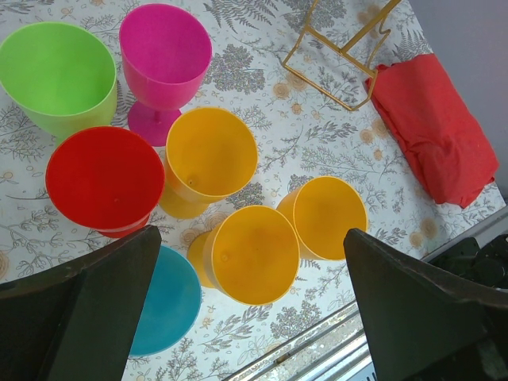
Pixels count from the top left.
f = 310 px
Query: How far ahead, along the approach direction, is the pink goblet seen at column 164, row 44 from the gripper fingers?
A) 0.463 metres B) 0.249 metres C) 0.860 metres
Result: B
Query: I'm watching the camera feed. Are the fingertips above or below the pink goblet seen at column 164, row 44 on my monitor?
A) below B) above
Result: A
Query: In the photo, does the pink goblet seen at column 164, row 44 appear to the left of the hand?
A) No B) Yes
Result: B
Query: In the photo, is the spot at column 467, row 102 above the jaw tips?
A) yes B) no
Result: A
